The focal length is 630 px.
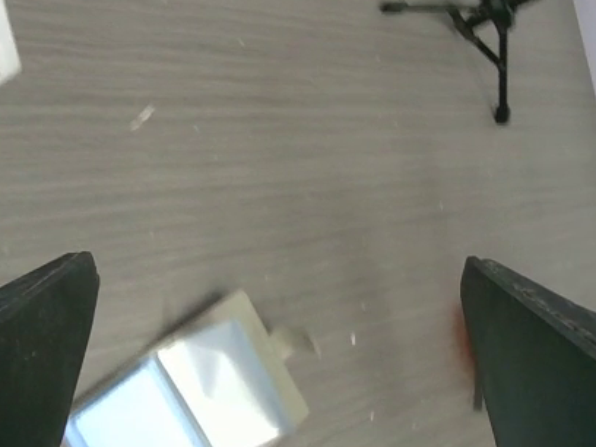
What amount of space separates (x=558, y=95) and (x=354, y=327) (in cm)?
46.6

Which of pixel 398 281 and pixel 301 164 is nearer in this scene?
pixel 301 164

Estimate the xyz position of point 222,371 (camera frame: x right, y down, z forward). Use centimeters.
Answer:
(-4.9, 9.5, 41.2)

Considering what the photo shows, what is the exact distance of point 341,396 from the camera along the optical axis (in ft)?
1.65

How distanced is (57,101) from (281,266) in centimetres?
20.0

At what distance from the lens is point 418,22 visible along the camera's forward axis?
2.103 feet

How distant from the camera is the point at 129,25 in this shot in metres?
0.43

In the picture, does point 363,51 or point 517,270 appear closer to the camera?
point 363,51

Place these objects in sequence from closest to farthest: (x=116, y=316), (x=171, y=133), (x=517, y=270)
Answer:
(x=116, y=316) < (x=171, y=133) < (x=517, y=270)

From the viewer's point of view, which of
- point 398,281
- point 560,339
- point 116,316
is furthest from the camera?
point 398,281

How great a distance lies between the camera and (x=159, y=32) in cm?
44.9

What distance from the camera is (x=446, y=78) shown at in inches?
25.81

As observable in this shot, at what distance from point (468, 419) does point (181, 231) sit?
13.04 inches

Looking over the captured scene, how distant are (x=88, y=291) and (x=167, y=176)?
30.0 cm

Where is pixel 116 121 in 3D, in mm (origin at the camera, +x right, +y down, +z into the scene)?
(-122, -68, 419)

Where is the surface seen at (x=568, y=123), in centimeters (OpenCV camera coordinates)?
(34.5, -12.8, 80.1)

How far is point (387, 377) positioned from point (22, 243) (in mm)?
312

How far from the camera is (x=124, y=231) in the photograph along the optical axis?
1.350 ft

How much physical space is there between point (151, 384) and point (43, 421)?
29.2 centimetres

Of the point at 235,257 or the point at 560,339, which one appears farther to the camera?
the point at 235,257

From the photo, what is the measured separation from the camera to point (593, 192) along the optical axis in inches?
31.85

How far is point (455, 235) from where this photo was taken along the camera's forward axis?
620 mm

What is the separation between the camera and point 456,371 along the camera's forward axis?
0.59 metres
